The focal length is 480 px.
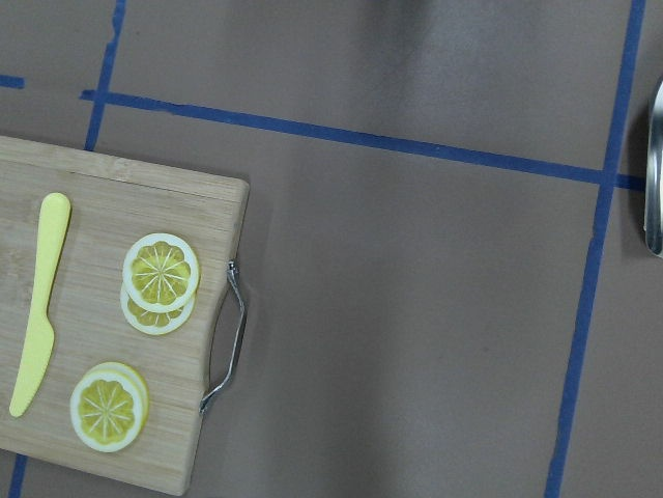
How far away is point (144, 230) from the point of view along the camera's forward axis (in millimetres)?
368

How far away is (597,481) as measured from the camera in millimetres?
338

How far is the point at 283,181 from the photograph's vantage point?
1.231 ft

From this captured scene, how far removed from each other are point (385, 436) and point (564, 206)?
8.43 inches

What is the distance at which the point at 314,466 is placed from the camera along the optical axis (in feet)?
1.183

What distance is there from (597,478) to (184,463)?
0.298m

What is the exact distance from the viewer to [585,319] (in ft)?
1.133

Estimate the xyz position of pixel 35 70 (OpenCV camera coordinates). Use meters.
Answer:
(-0.252, -0.150, 0.405)

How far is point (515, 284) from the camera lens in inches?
13.86

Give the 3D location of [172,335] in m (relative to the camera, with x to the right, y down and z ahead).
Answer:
(-0.121, 0.066, 0.361)

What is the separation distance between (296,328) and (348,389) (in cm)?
6.0

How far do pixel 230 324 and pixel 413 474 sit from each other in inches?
6.96

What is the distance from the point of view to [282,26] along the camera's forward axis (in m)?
0.383

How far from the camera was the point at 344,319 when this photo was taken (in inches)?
14.34

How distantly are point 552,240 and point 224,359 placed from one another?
26.2cm

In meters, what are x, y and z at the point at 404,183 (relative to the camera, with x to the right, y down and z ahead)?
(0.055, -0.049, 0.365)

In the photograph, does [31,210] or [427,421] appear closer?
[427,421]

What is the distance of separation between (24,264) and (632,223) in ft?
1.515

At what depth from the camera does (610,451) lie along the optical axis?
0.338 meters

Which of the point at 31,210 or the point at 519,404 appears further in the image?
the point at 31,210
